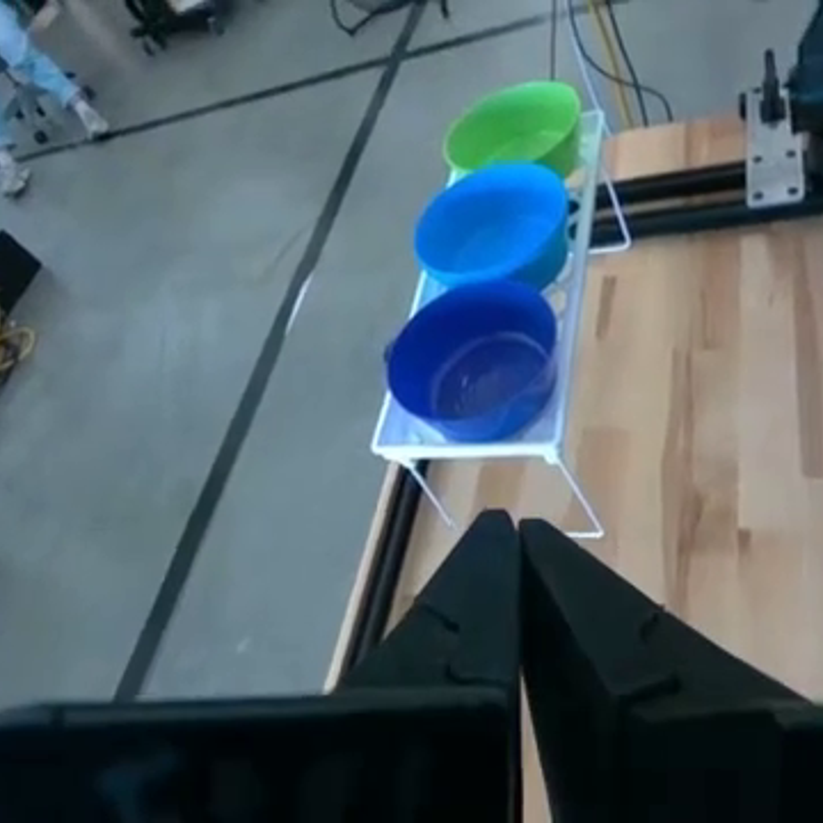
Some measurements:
The side of the gripper that the white rack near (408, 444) is on is the left.
The approach-axis offset between the TCP and the blue mini bowl near (474, 366) is 423 mm.
Along the gripper's pointing direction, the white rack lies ahead of the fingertips by 373 mm.
